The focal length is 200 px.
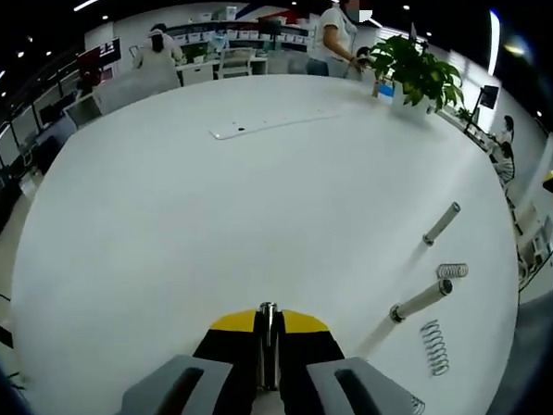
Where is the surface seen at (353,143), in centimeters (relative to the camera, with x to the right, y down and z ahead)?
(13.4, -11.4, 31.2)

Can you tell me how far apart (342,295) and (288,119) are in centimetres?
33.0

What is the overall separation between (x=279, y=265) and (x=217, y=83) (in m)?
0.775

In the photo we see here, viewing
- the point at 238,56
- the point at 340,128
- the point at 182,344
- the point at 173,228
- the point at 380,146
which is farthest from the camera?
the point at 238,56

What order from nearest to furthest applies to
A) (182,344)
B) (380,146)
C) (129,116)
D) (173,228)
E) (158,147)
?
1. (182,344)
2. (173,228)
3. (158,147)
4. (380,146)
5. (129,116)

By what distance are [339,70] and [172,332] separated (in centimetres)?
153.5

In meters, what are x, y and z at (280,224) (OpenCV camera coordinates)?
(0.003, 0.015, 0.175)

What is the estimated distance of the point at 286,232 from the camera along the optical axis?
0.170 m

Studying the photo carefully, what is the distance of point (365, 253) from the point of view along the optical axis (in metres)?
0.160

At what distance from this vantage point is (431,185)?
0.841ft

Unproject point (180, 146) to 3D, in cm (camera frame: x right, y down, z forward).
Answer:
(-14.7, -9.6, 26.7)

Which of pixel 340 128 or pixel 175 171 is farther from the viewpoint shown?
pixel 340 128

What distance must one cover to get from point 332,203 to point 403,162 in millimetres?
208

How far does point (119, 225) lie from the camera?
15.8 cm

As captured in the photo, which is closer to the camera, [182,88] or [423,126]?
[423,126]

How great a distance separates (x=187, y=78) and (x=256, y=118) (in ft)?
8.150

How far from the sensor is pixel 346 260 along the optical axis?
154 mm

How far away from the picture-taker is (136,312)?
0.344ft

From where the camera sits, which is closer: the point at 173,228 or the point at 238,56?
the point at 173,228

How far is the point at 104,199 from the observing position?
18.3cm

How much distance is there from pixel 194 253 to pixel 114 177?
204 millimetres

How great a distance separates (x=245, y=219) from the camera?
0.581 feet

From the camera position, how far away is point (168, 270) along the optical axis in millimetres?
134
